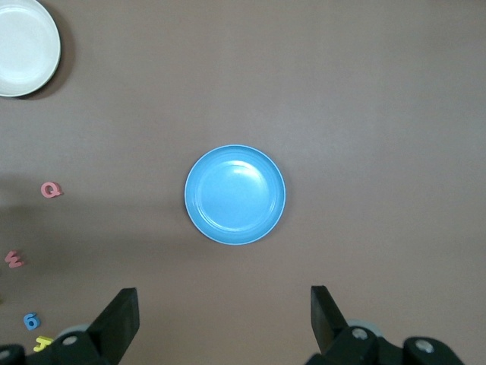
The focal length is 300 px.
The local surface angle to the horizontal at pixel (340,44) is 0 deg.
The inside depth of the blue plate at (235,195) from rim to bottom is 0.5 inches.
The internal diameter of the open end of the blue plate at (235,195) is 7.2 inches.
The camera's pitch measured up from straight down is 3 deg.
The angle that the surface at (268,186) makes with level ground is 11 deg.
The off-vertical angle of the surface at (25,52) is 90 deg.
